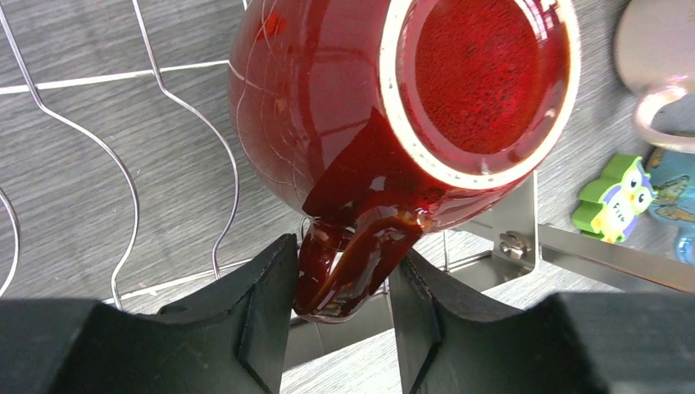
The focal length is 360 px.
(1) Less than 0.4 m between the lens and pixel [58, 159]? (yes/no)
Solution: Yes
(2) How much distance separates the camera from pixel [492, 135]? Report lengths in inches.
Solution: 3.3 in
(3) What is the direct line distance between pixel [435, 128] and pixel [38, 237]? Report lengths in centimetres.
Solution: 19.1 cm
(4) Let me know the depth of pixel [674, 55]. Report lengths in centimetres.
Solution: 23.5 cm
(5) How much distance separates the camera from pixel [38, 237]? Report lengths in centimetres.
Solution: 16.7 cm
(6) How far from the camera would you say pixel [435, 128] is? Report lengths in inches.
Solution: 3.1 in
